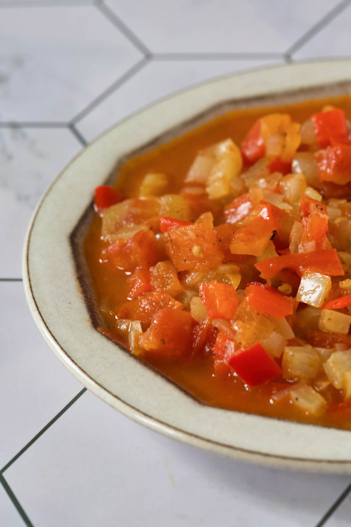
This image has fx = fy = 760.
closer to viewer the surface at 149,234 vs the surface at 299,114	The surface at 149,234.
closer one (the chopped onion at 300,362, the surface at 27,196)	The chopped onion at 300,362.
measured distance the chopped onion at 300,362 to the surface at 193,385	2 inches.
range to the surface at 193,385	12 inches.
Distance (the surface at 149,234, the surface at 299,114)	5 inches.
